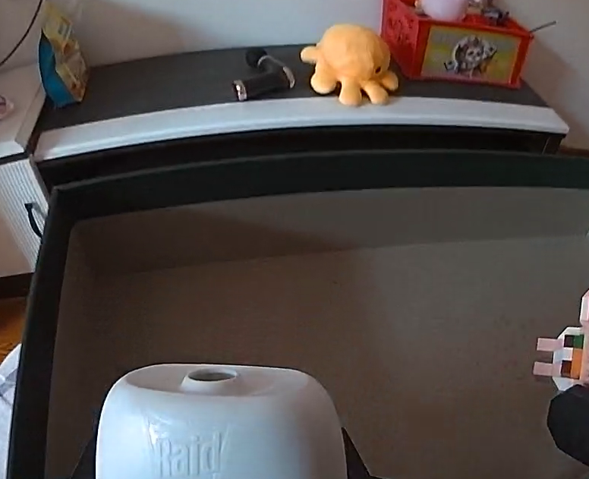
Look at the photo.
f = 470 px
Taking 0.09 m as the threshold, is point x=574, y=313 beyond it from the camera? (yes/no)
Yes
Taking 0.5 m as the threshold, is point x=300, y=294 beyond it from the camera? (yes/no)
No
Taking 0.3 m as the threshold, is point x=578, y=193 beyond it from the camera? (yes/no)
No
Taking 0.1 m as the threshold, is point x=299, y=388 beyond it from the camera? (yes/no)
No
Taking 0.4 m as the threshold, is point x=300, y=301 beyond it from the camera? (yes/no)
No
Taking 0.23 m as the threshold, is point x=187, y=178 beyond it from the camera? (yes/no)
No
